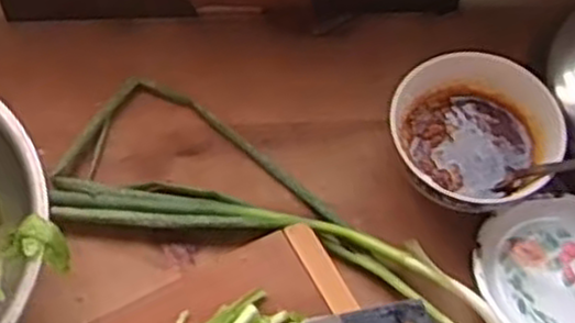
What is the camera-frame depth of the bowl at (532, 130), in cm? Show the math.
Opposite edges: (389, 129), (567, 129)
True size across the view ≈ 15.1 cm
Size in the image = 567 − 389 = 178 px
Focal length ≈ 830 px
Distance from the camera = focal length × true size ÷ size in the image = 830 × 15.1 ÷ 178 = 70.4 cm
